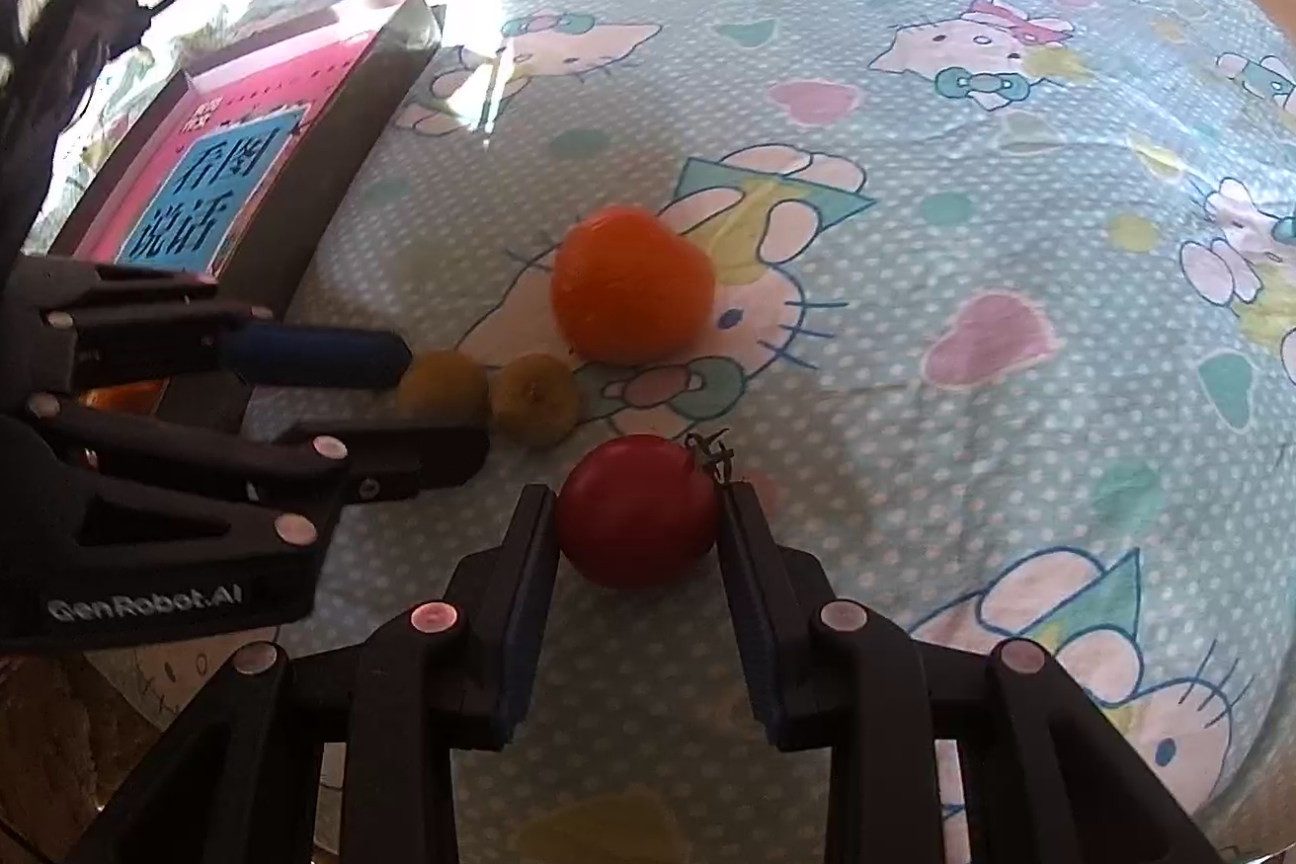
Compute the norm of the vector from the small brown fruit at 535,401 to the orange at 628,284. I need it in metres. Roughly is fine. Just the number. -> 0.04
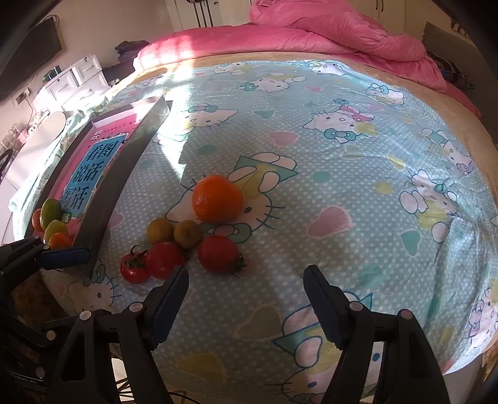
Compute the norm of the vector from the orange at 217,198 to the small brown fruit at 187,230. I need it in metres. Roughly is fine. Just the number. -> 0.04
